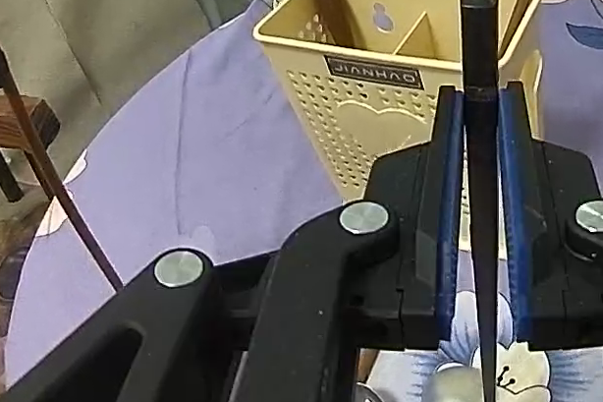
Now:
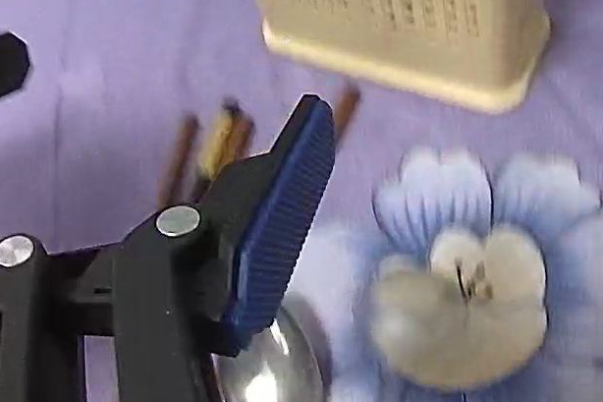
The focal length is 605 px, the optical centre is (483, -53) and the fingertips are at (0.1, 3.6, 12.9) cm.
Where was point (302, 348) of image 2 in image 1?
out of view
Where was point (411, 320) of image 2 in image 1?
[460, 401]
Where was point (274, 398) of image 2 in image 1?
out of view
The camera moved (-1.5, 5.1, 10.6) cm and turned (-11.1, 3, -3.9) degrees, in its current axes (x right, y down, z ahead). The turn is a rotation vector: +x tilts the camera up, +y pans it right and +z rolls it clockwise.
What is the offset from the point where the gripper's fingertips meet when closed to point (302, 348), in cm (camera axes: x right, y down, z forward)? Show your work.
Same point in image 1: out of view, so can't triangulate
Depth ≈ 15.7 cm
Right of the camera ≈ -5.8 cm
Down from the camera ≈ 12.9 cm
Offset = (right, down, depth) − fingertips = (-5.8, 12.9, 15.7) − (0.1, 3.6, 12.9) = (-5.9, 9.3, 2.8) cm
Would the fingertips close on that exact spot? no
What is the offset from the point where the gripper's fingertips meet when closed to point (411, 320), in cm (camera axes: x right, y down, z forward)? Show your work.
Same point in image 1: (460, 401)
Lens distortion: too large to triangulate
Depth ≈ 17.7 cm
Right of the camera ≈ -2.5 cm
Down from the camera ≈ 12.7 cm
Offset = (right, down, depth) − fingertips = (-2.5, 12.7, 17.7) − (0.1, 3.6, 12.9) = (-2.6, 9.1, 4.8) cm
Would the fingertips close on that exact spot? no
